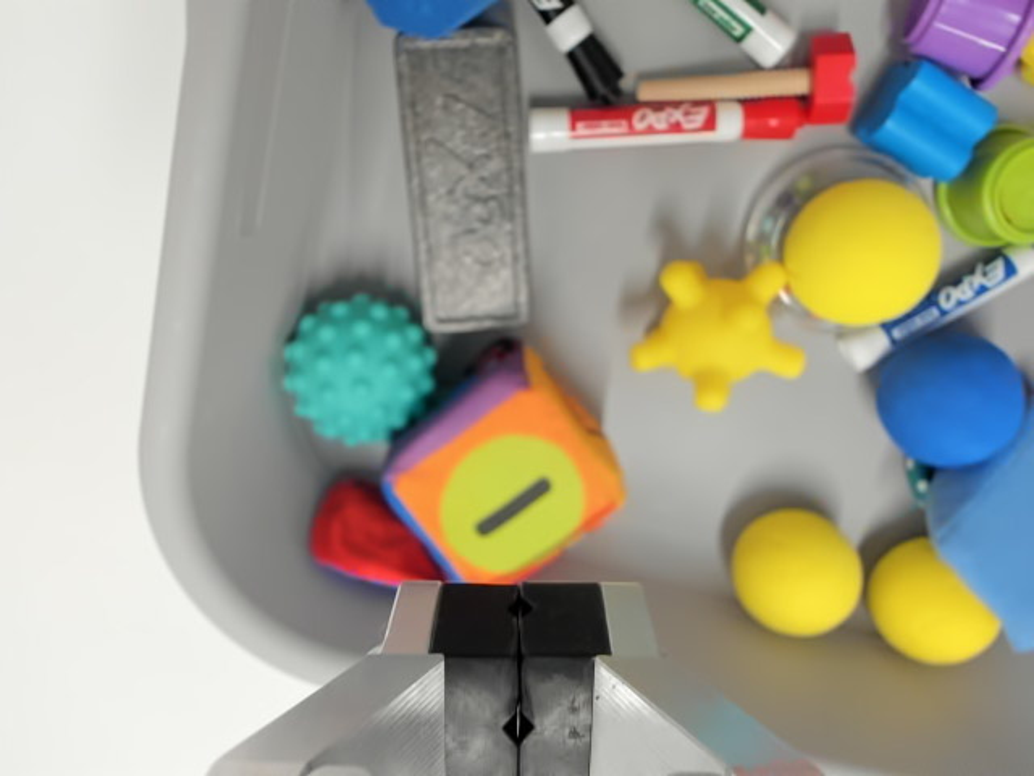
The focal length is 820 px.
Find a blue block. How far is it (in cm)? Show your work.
Position in the image: (921, 117)
Endpoints: (877, 89), (973, 152)
Span in the image = √((973 - 877)² + (152 - 89)²) = 115 px
Actual span ≈ 4.9 cm
Distance = focal length · actual span / span in the image = 820 · 4.9 / 115 = 34.9 cm
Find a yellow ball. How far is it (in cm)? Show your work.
Position in the image: (795, 565)
Endpoints: (732, 573), (861, 573)
Span in the image = 861 - 732 = 129 px
Actual span ≈ 6.0 cm
Distance = focal length · actual span / span in the image = 820 · 6.0 / 129 = 38.1 cm
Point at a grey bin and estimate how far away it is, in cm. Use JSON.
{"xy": [288, 210], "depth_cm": 33.8}
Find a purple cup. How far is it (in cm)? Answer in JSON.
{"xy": [978, 39], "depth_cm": 33.1}
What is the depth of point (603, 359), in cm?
41.1
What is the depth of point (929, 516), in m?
0.390
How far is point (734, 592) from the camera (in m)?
0.440
